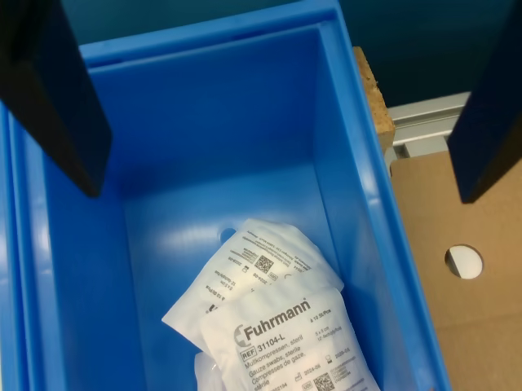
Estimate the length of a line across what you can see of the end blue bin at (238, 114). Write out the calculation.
Physical span ≈ 15.4 cm
Edge pixels: (9, 231), (392, 193)
Apparent span = √((392 - 9)² + (231 - 193)²) = 385 px
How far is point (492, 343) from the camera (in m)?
0.312
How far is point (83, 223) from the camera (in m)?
0.247
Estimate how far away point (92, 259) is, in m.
0.249
